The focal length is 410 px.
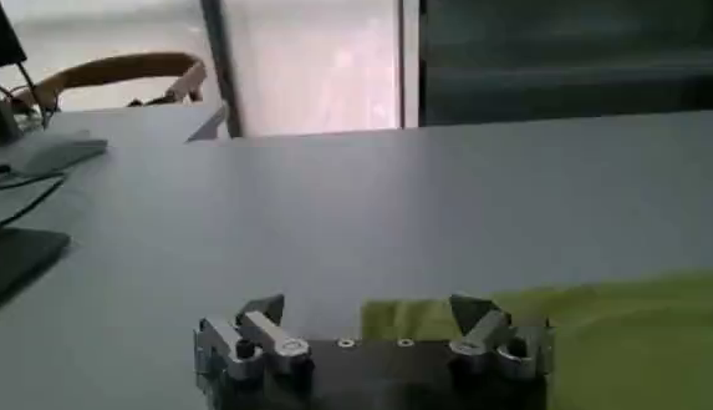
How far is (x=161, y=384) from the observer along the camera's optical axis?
0.685 feet

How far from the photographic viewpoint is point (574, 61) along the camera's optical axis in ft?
3.456

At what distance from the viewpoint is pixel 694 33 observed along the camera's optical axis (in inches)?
49.01

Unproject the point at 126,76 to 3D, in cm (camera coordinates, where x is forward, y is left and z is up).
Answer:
(152.2, 87.7, 48.8)

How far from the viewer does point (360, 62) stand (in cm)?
155.8

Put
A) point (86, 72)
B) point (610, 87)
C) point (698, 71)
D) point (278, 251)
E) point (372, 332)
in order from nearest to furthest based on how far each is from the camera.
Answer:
point (372, 332)
point (278, 251)
point (698, 71)
point (610, 87)
point (86, 72)

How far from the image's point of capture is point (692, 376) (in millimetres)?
196

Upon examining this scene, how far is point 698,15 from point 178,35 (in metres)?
1.756

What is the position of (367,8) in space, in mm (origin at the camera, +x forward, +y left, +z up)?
(1463, -39, 705)

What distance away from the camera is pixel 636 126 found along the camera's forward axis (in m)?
0.477

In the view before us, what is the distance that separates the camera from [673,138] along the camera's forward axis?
438 millimetres

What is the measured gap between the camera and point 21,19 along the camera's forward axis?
5.080 ft

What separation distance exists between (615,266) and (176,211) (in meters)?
0.349

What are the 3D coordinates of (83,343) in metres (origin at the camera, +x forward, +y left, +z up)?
(0.236, 0.161, -0.082)

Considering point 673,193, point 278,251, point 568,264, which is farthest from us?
point 673,193

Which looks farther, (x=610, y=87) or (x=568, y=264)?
(x=610, y=87)

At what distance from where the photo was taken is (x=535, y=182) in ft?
1.226

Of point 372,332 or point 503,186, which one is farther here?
point 503,186

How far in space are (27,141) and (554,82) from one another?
1.042 metres

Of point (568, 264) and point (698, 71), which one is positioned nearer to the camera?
point (568, 264)

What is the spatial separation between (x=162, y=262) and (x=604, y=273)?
304 millimetres

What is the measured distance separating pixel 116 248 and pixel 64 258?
3.9 centimetres

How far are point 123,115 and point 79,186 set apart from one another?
28.5cm
